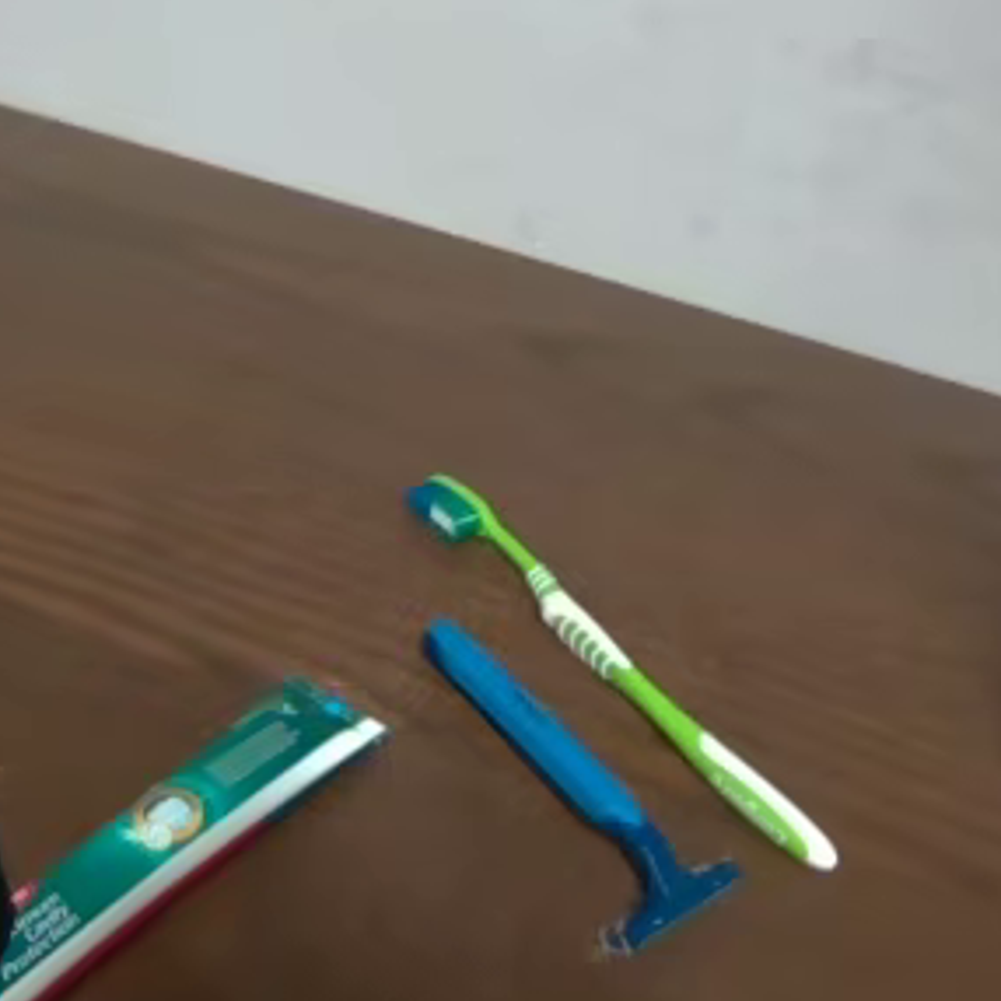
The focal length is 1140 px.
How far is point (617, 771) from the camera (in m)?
0.327
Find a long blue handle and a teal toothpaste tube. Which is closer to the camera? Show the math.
Long blue handle: pixel (474, 670), depth ≈ 33.1 cm
Teal toothpaste tube: pixel (302, 736), depth ≈ 29.4 cm
Comparison: 29.4 < 33.1
Closer to the camera: teal toothpaste tube
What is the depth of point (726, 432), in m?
0.509
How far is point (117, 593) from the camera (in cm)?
33.8
